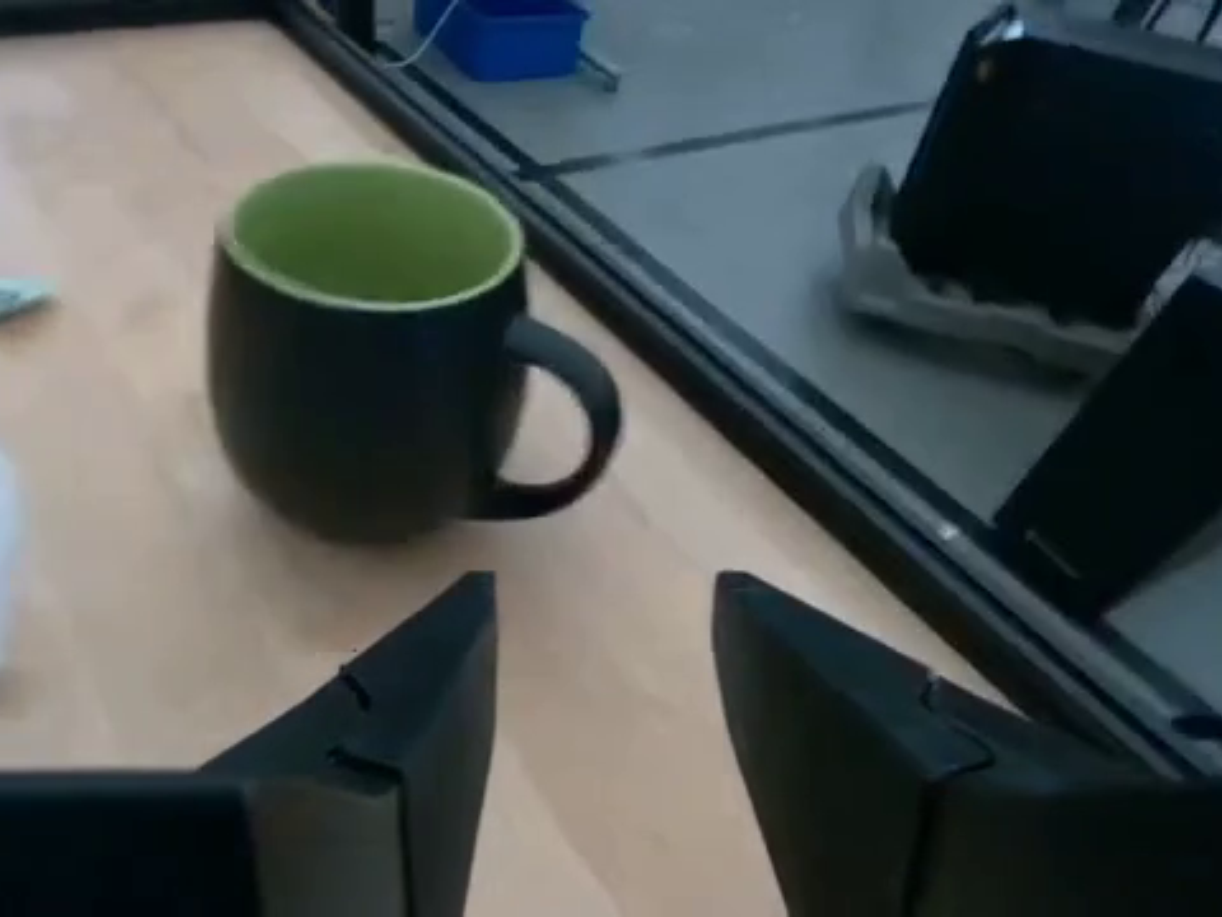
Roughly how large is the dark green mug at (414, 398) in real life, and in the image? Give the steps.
True size ≈ 12.0 cm
Endpoints: (370, 163), (438, 526)
Apparent size = √((438 - 370)² + (526 - 163)²) = 369 px
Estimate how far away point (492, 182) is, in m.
0.453
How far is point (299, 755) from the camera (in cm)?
6.0
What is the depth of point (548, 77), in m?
2.789
